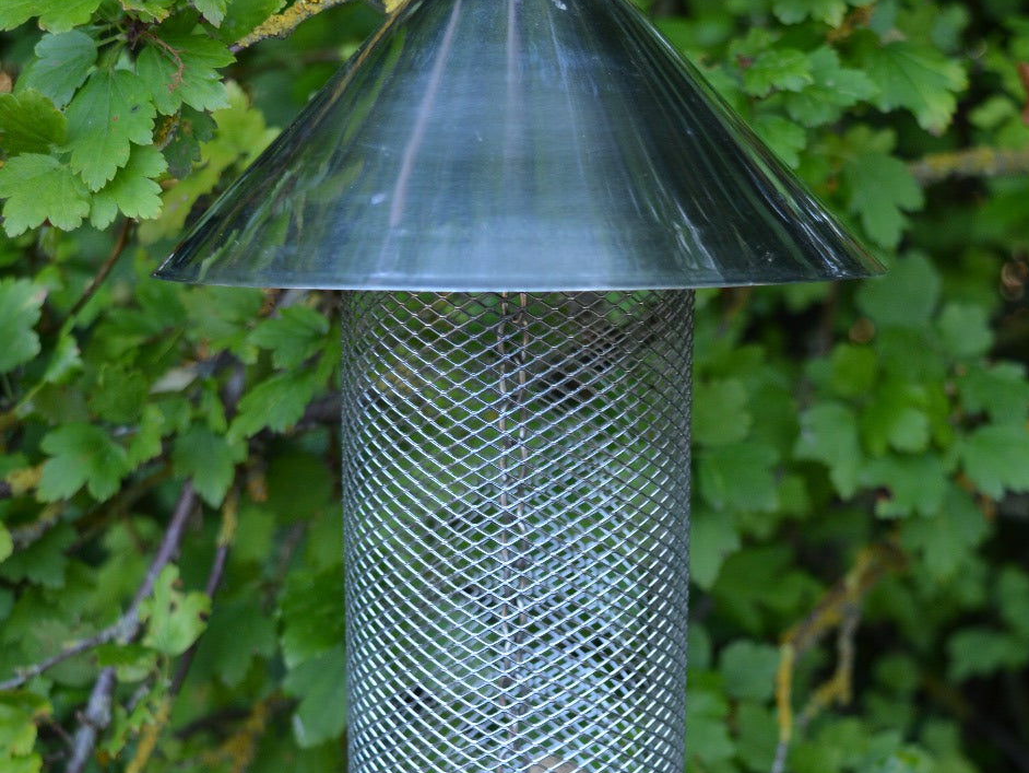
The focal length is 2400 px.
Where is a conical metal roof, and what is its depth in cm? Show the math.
Position in the image: (515, 159)
Edge pixels: (194, 226), (771, 159)
Size in the image = √((771 - 194)² + (226 - 159)²) = 581 px
Real size ≈ 12.8 cm
Distance from the camera = focal length × real size / size in the image = 2400 × 12.8 / 581 = 52.9 cm
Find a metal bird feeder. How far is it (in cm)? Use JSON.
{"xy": [516, 574], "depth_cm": 61.5}
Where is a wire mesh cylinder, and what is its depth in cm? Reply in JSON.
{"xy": [516, 632], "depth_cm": 61.7}
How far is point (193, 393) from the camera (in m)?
0.738
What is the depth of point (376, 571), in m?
0.634
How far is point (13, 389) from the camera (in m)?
0.727
